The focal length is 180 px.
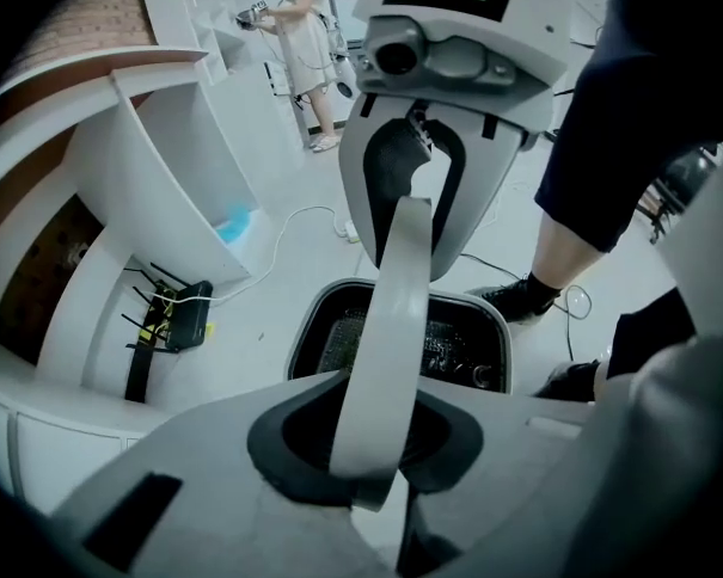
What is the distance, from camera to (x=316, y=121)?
1.62 meters

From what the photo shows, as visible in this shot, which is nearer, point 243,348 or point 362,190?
point 362,190

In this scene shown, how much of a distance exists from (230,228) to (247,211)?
0.13 m

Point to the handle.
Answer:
[396,280]

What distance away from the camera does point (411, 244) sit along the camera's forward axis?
0.11 metres

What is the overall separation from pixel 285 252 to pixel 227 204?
1.275ft

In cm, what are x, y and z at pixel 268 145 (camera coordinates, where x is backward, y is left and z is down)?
(-91.0, 61.6, -94.8)

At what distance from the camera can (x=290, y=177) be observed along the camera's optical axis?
103.3 cm

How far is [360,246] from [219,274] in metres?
0.54

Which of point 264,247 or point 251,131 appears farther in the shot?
point 251,131

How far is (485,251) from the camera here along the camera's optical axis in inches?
21.41

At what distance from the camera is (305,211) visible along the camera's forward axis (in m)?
0.77

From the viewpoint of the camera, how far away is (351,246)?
0.61m

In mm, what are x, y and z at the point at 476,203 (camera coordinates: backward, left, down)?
(-79, -60, -44)

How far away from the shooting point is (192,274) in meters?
0.55

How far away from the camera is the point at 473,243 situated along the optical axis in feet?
1.86

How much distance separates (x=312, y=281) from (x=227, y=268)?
32.8cm

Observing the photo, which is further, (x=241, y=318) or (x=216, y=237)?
(x=241, y=318)
